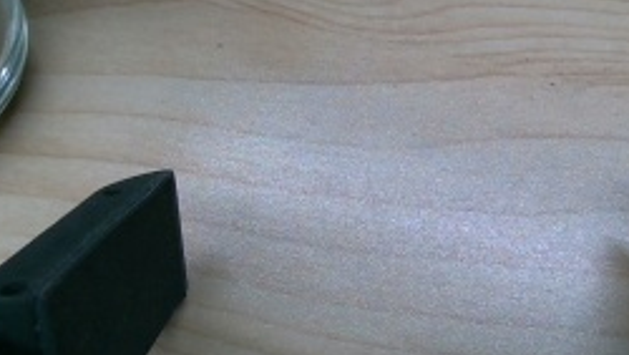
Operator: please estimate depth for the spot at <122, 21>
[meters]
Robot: Roughly 0.080 meters from the viewpoint.
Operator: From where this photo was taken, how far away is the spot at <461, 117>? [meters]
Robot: That's 0.067 meters.
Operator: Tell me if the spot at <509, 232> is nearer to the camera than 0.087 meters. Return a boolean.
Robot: True
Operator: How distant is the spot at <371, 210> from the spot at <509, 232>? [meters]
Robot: It's about 0.016 meters.
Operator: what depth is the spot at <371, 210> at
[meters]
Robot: Depth: 0.063 meters.
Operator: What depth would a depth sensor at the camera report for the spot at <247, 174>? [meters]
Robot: The camera is 0.067 meters from the spot at <247, 174>.
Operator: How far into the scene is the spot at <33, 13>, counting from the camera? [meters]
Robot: Maybe 0.082 meters.
